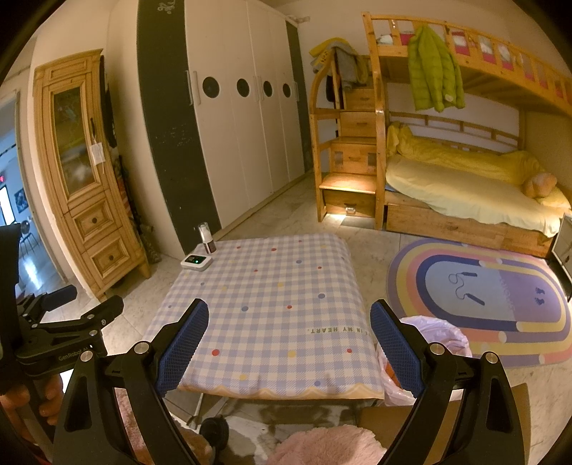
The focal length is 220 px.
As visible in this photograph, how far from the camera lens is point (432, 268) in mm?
1036

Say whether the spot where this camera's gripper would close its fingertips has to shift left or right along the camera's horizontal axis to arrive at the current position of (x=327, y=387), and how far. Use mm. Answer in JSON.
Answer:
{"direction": "right", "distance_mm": 57}

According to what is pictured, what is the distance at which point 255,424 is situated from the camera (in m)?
0.54

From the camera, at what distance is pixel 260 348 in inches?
13.96

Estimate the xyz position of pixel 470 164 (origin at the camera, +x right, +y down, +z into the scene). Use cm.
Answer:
(182.8, -79.5, 154.8)

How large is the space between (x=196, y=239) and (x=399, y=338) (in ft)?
4.90

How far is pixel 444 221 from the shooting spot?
1.16 metres

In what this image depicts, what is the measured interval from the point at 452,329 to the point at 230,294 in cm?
59.7

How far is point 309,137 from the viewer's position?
264.2 centimetres

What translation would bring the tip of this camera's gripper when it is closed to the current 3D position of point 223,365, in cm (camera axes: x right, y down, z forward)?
(-11.3, 17.4, 19.7)

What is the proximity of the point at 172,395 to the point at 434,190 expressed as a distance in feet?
5.24

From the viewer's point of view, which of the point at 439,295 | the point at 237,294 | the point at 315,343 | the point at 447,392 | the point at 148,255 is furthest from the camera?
the point at 148,255

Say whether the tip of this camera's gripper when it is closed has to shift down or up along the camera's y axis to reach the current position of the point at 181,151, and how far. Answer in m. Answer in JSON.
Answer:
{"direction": "up", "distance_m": 0.594}

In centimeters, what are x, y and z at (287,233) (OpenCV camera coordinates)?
(-1.2, -7.3, 157.8)

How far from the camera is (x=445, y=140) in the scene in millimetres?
1900

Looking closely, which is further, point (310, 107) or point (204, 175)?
point (204, 175)

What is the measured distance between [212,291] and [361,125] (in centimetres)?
193.2

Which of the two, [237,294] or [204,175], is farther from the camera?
[204,175]

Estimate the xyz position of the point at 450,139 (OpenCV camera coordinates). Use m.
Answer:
(1.903, -1.223, 1.855)

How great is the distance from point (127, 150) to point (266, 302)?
1.40 metres

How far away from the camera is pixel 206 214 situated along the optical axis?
144.4 cm

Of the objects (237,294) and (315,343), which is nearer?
(315,343)

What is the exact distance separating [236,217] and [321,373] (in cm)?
156.8

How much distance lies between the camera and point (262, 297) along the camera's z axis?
1.527 feet

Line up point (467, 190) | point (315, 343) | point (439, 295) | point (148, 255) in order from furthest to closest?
point (148, 255), point (467, 190), point (439, 295), point (315, 343)

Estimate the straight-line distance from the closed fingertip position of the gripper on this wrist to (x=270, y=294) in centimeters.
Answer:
35.1

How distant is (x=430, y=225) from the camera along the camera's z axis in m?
1.23
